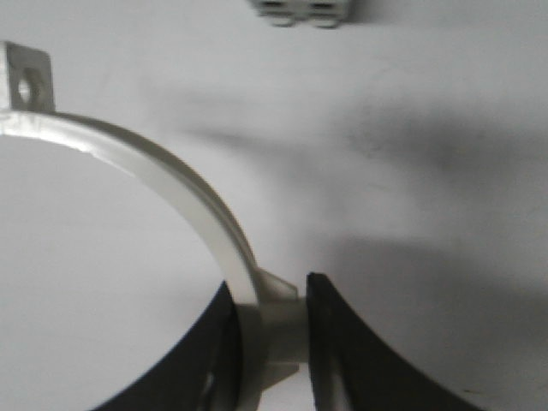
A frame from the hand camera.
<question>In this picture, how far from the camera is point (389,215)?
A: 5.4 centimeters B: 17.3 centimeters C: 30.9 centimeters D: 9.6 centimeters</question>
<answer>B: 17.3 centimeters</answer>
<question>how far point (328,32) from point (389,215)
A: 7.8 centimeters B: 4.2 centimeters</question>
<answer>A: 7.8 centimeters</answer>
<question>Roughly how far is point (98,386) from point (454,389) in the actual scene?
A: 15.4 centimeters B: 24.4 centimeters</question>
<answer>A: 15.4 centimeters</answer>
<question>Could you estimate how far point (454,389) is from the camera?
A: 9.3 centimeters B: 17.7 centimeters</question>
<answer>B: 17.7 centimeters</answer>
